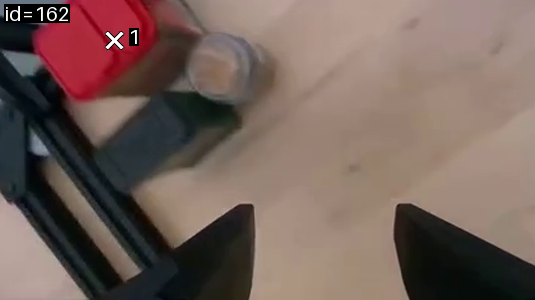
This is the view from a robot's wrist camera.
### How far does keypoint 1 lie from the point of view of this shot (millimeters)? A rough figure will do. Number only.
200

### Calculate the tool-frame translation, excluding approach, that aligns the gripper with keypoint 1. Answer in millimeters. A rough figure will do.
left by 96; up by 42

